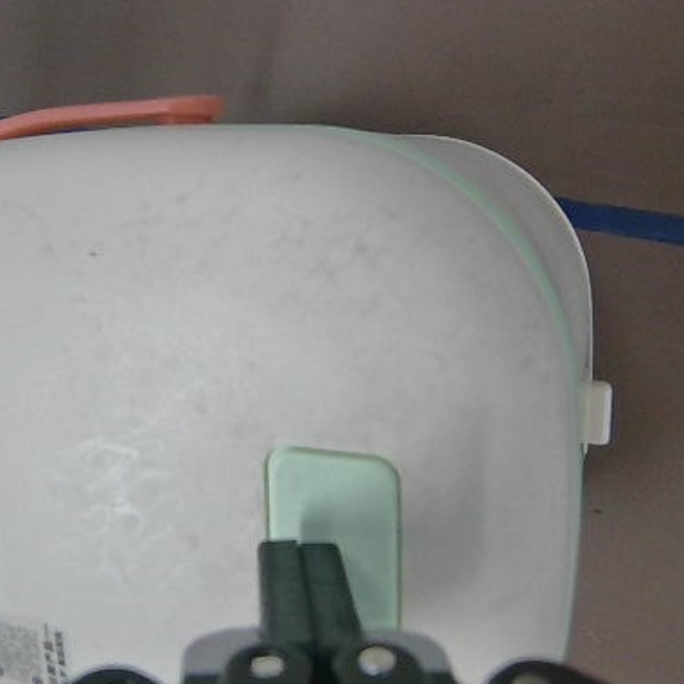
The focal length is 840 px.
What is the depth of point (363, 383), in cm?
15.0
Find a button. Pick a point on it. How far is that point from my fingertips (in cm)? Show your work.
Where the fingertips would meet: at (298, 593), depth ≈ 16.0 cm
Button: at (342, 499), depth ≈ 15.5 cm
Forward = object depth - fingertip depth = 15.5 - 16.0 = -0.5 cm
Right of the fingertips ≈ 0.8 cm
Down from the fingertips ≈ -1.9 cm
Total distance = √(forward² + right² + down²) = √((-0.5)² + 0.8² + (-1.9)²) = 2.1 cm
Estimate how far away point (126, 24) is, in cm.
36.9
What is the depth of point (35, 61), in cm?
39.3
